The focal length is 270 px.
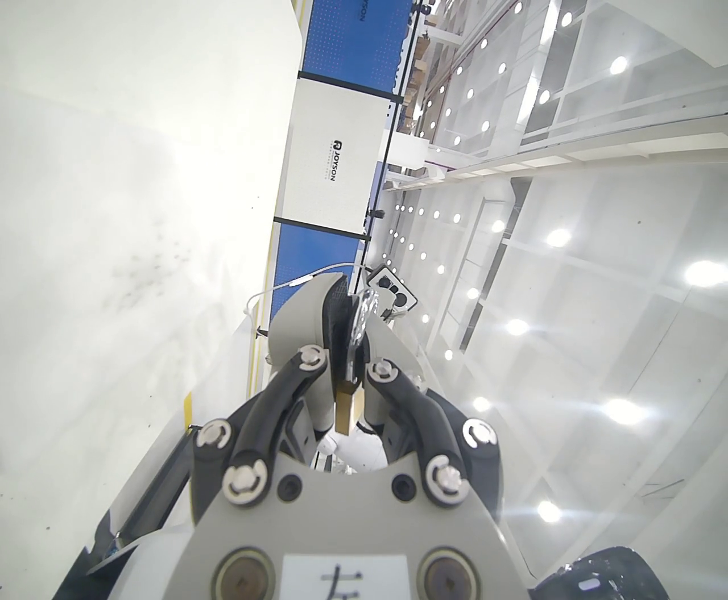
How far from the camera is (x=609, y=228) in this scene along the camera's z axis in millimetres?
2795

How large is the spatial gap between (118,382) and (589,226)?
4139mm

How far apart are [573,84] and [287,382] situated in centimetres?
491.6

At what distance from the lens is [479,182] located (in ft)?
16.277

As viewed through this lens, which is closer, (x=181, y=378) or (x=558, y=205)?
(x=181, y=378)

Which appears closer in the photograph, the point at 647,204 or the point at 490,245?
the point at 647,204

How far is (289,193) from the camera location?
270.8 cm

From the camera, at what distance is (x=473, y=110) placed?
5.033 metres

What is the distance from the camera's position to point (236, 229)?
1.416 feet

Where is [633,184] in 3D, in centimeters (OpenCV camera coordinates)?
(288.8, -119.2, 258.2)

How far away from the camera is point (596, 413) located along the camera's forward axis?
264.3 cm

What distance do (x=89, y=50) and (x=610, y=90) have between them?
14.692 feet

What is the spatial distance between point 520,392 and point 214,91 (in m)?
4.377

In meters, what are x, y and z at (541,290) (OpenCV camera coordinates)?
(2.479, -0.136, 3.536)

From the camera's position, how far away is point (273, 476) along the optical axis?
0.061 m

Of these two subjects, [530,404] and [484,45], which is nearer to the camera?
[530,404]

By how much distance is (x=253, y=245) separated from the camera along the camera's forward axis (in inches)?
21.67
